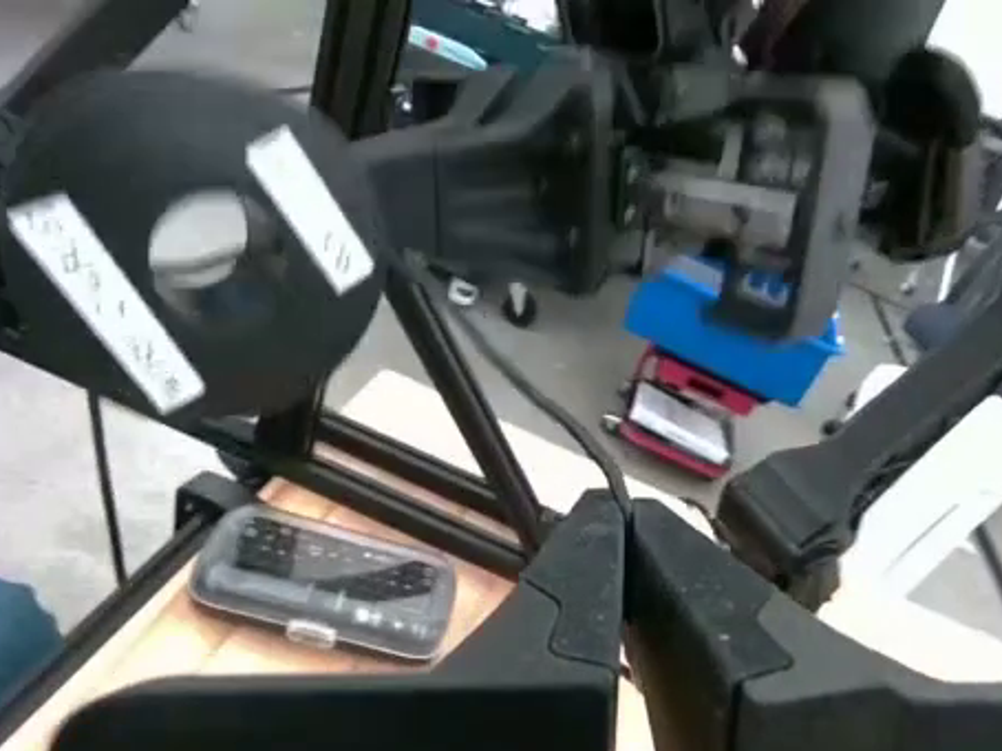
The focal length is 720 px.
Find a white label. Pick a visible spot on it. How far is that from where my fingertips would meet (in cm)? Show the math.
Where the fingertips would meet: pixel (627, 522), depth ≈ 10.9 cm
White label: pixel (51, 228), depth ≈ 11.9 cm
Forward = object depth − fingertip depth = 11.9 − 10.9 = 1.0 cm
Right of the fingertips ≈ -9.6 cm
Down from the fingertips ≈ -4.8 cm
Straight-line distance = √(forward² + right² + down²) = √(1.0² + (-9.6)² + (-4.8)²) = 10.8 cm
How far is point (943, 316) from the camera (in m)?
2.506
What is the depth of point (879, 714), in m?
0.040
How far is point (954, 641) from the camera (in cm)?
65.2
